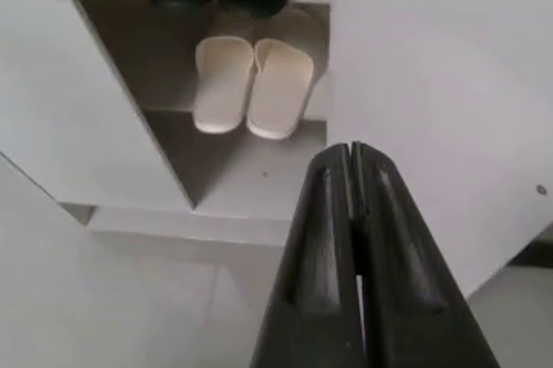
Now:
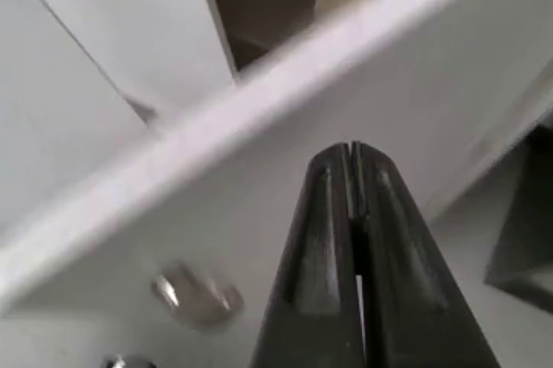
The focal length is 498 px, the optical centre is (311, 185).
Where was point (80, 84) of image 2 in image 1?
[11, 212]
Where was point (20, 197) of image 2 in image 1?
out of view
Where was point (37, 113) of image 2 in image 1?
out of view
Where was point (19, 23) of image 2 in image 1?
out of view
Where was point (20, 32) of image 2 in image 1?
out of view
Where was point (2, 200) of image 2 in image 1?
out of view
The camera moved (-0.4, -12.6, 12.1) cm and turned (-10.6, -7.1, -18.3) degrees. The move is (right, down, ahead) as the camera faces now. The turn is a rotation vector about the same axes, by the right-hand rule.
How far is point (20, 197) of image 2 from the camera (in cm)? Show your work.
In image 1: out of view, so can't triangulate
Estimated depth ≈ 95.4 cm
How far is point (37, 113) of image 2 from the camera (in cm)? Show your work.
In image 1: out of view, so can't triangulate
Estimated depth ≈ 100.8 cm
